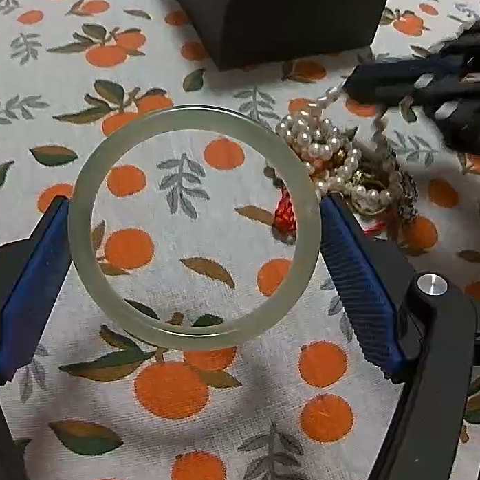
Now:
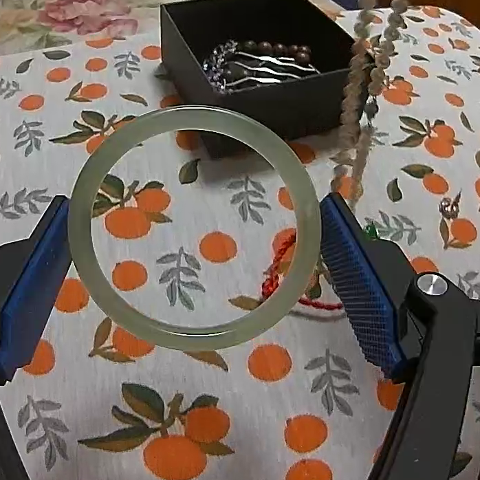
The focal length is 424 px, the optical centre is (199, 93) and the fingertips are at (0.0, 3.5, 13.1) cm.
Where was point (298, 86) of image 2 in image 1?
out of view
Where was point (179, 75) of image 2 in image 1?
out of view
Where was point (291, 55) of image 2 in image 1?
out of view
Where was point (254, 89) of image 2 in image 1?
out of view
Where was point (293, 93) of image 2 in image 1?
[304, 1]
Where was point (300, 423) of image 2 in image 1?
[316, 351]
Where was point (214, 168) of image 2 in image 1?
[221, 78]
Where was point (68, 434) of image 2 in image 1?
[48, 360]
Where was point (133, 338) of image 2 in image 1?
[128, 248]
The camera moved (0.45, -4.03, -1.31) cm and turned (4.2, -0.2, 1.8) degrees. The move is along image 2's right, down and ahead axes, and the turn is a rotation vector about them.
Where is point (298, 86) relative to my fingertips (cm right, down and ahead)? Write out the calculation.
Match in image 1: out of view, so can't triangulate
Depth by eye ≈ 26.8 cm
Right of the camera = (x − centre x) × depth / focal length = (298 − 199) × 26.8 / 424 = 6.3 cm
Down from the camera = (y − centre y) × depth / focal length = (86 − 93) × 26.8 / 424 = -0.4 cm
From the fingertips = (right, down, depth) − fingertips = (6.3, -0.4, 26.8) − (0.0, 3.5, 13.1) = (6.3, -3.9, 13.7) cm
Between the fingers? no
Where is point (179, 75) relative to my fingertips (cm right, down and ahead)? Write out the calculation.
Match in image 1: out of view, so can't triangulate
Depth by eye ≈ 32.9 cm
Right of the camera = (x − centre x) × depth / focal length = (179 − 199) × 32.9 / 424 = -1.6 cm
Down from the camera = (y − centre y) × depth / focal length = (75 − 93) × 32.9 / 424 = -1.4 cm
From the fingertips = (right, down, depth) − fingertips = (-1.6, -1.4, 32.9) − (0.0, 3.5, 13.1) = (-1.6, -4.9, 19.8) cm
Between the fingers? no
